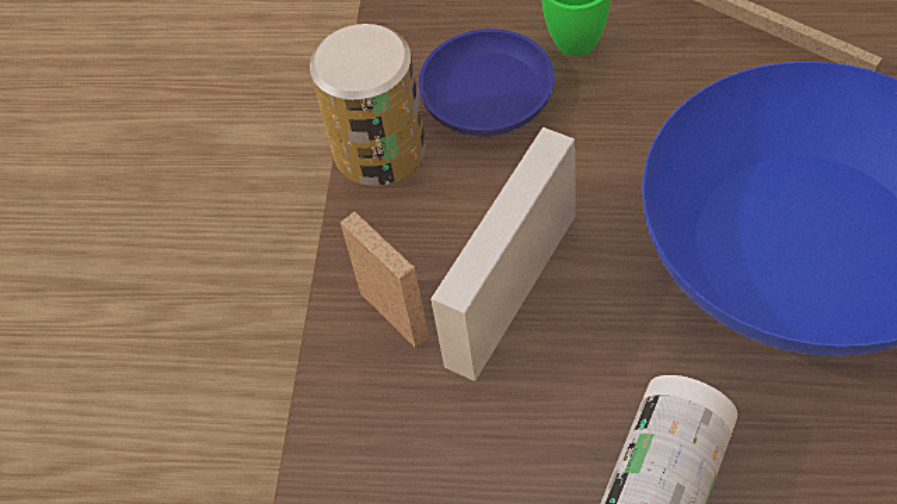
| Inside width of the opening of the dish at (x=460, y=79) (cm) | 10 cm |
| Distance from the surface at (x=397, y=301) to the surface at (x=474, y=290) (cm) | 7 cm |
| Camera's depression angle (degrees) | 56 deg |
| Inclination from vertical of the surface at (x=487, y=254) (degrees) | 90 deg |
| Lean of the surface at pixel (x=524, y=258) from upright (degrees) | 0 deg |
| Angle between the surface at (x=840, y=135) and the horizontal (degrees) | 44 deg |
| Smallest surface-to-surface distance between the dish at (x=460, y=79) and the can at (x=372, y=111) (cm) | 1 cm |
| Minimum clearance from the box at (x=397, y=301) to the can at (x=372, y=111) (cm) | 9 cm |
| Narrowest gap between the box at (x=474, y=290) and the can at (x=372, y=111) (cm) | 11 cm |
